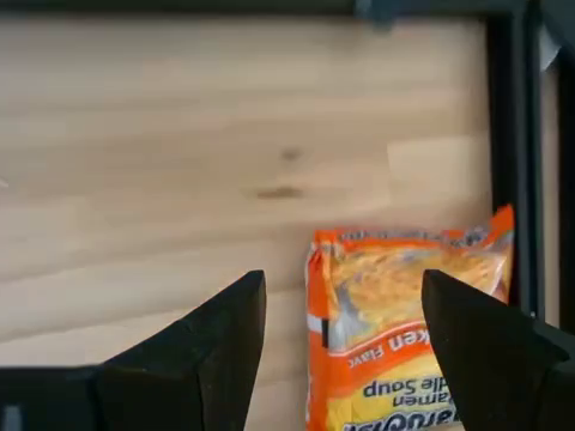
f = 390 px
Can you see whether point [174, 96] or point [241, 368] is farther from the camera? Point [174, 96].
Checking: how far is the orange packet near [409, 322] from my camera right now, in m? ~0.190 m.
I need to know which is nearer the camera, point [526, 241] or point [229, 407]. Point [229, 407].
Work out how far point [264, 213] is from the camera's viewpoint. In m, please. ~0.206 m.
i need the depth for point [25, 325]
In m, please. ~0.184 m.
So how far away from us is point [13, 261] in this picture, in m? ~0.181 m.
